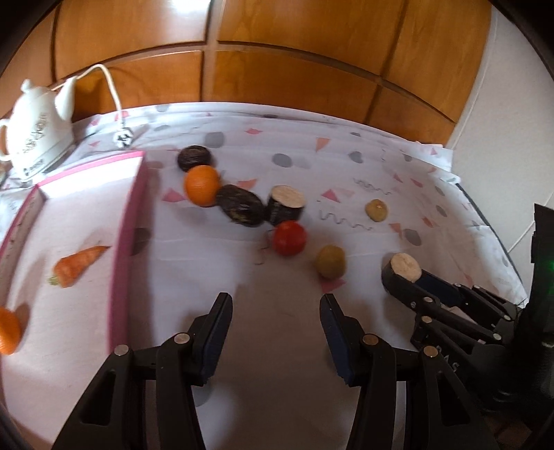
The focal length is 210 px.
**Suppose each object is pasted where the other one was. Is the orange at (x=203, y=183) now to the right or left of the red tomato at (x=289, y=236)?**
right

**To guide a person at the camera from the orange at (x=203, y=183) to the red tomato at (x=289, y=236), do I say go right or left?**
right

